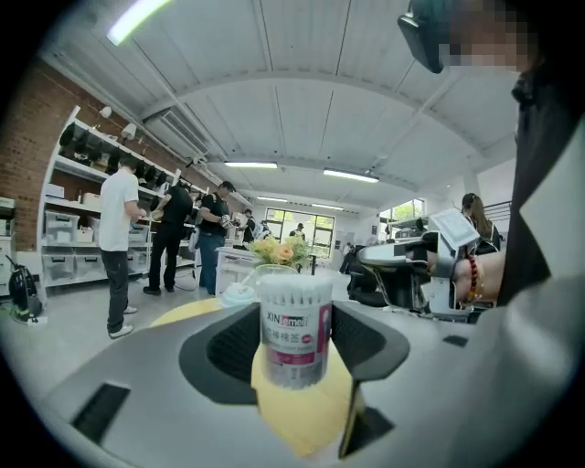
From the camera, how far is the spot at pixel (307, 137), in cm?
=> 219.0 centimetres.
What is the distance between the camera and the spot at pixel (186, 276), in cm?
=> The camera is 223.5 centimetres from the spot at pixel (186, 276).
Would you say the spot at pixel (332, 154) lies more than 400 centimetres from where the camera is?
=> no
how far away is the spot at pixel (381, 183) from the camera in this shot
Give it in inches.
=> The spot at pixel (381, 183) sits about 123.5 inches away.
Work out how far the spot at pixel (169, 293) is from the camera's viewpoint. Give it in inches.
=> 58.8 inches or so.
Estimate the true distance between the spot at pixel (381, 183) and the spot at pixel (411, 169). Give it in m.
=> They're about 0.908 metres apart.
